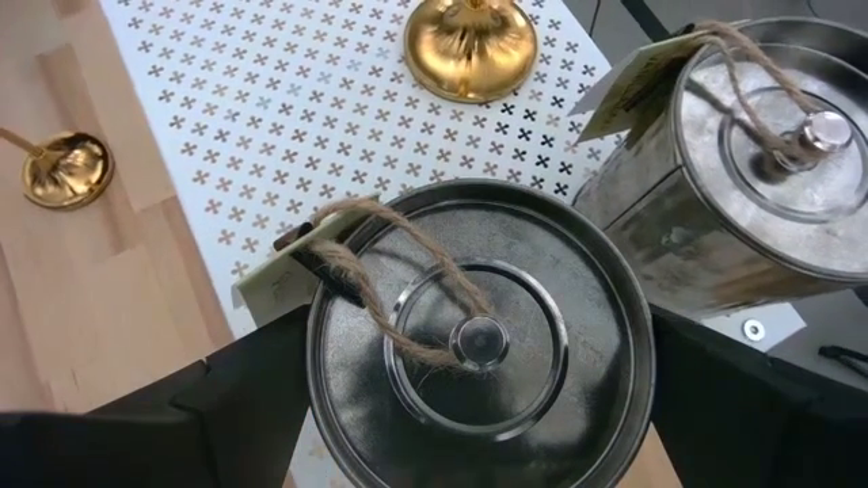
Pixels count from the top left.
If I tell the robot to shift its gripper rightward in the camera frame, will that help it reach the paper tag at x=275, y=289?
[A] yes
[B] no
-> B
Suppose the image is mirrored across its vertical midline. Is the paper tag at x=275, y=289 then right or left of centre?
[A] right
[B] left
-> A
